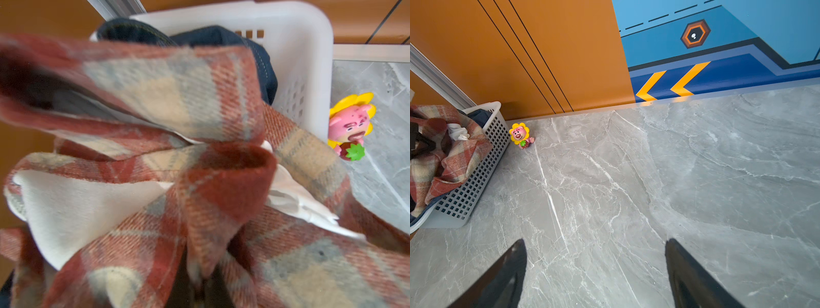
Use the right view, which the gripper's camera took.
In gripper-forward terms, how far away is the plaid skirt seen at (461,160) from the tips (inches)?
The plaid skirt seen at (461,160): 9.3 in.
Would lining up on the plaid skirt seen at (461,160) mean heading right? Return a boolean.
false
